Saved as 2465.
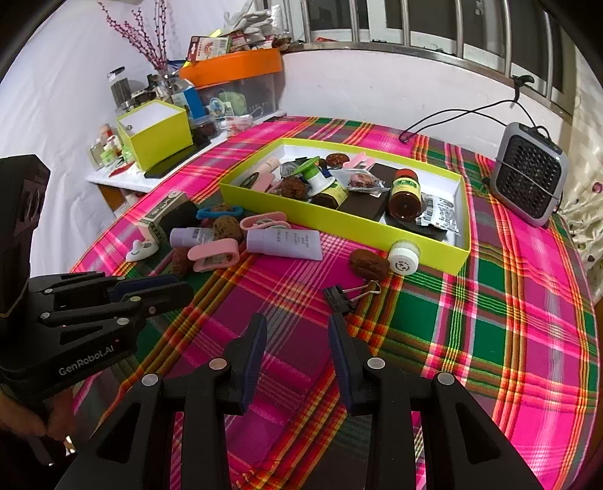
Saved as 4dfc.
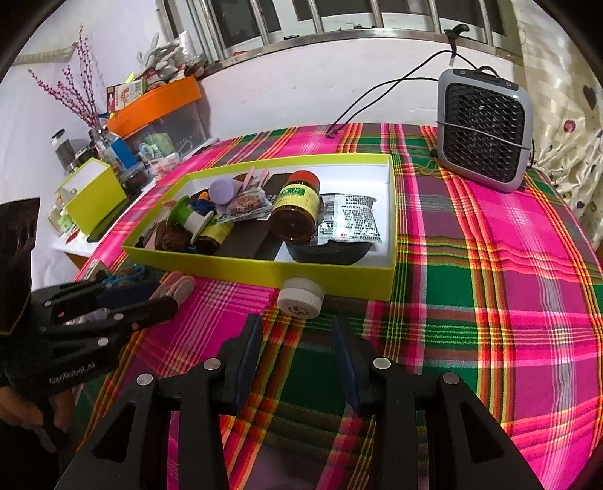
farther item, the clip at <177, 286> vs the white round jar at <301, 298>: The clip
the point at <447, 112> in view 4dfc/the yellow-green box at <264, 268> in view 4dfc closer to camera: The yellow-green box at <264, 268> in view 4dfc
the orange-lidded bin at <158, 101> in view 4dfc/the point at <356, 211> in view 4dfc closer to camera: The point at <356, 211> in view 4dfc
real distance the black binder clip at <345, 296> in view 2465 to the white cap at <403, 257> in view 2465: 2.3 inches
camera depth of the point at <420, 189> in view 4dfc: 8.5 inches
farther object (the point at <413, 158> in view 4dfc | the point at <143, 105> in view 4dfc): The point at <143, 105> in view 4dfc
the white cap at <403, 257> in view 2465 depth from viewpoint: 6.9 inches
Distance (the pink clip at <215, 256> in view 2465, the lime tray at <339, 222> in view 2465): 4.6 inches
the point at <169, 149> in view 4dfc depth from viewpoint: 19.4 inches
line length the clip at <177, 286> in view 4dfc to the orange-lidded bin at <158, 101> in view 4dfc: 19.8 inches
